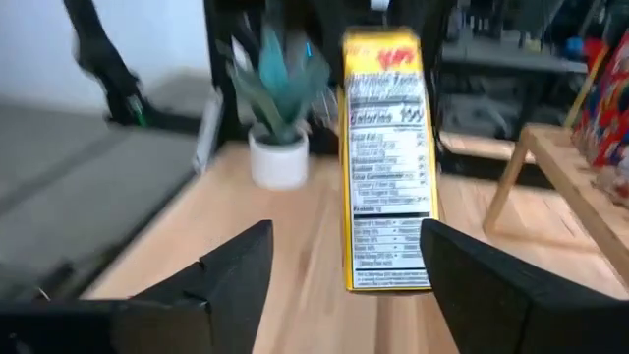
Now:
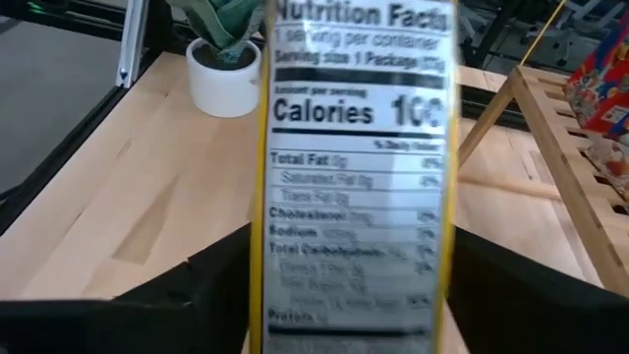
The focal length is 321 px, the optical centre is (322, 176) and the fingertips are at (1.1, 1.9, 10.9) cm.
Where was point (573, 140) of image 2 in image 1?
[582, 175]
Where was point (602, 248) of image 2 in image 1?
[621, 255]
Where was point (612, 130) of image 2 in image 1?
[612, 159]
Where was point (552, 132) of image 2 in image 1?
[563, 171]
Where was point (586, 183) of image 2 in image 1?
[598, 205]
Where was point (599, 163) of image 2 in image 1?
[609, 189]
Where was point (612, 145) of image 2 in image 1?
[615, 171]
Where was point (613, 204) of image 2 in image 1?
[627, 219]
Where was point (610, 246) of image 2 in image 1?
[627, 251]
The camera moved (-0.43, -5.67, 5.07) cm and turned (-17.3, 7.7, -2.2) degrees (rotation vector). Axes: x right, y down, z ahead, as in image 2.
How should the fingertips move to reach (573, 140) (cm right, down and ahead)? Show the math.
Same point in image 1: (582, 175)
Lens distortion: small
With the camera's turn undone = (582, 175) rotated by (17.3, -7.7, 2.2) degrees = (527, 89)
Parallax in y = 89 - 140 = -51 px
Pixels from centre = 89 - 176 = -87 px
Depth = (focal length * move down - pixels from centre * move ahead) / parallax = (321 * (-5.67) - (-87) * 5.07) / (-51) = (-1820.07 - (-441.09)) / (-51) = -1378.98 / (-51) = 27.0 cm
Right of the camera ≈ 21.4 cm
Down from the camera ≈ -3.1 cm
Offset = (right, down, depth) - fingertips = (21.4, -3.1, 27.0) - (1.1, 1.9, 10.9) = (20.3, -5.0, 16.1) cm
Is that point where the fingertips would close? no
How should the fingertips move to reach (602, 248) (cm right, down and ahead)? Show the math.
Same point in image 1: (621, 255)
Lens distortion: small
With the camera's turn undone = (621, 255) rotated by (17.3, -7.7, 2.2) degrees = (541, 163)
Parallax in y = 163 - 248 = -85 px
Pixels from centre = 163 - 176 = -13 px
Depth = (focal length * move down - pixels from centre * move ahead) / parallax = (321 * (-5.67) - (-13) * 5.07) / (-85) = (-1820.07 - (-65.91)) / (-85) = -1754.16 / (-85) = 20.6 cm
Right of the camera ≈ 18.2 cm
Down from the camera ≈ 4.7 cm
Offset = (right, down, depth) - fingertips = (18.2, 4.7, 20.6) - (1.1, 1.9, 10.9) = (17.1, 2.8, 9.7) cm
Is that point where the fingertips would close? no
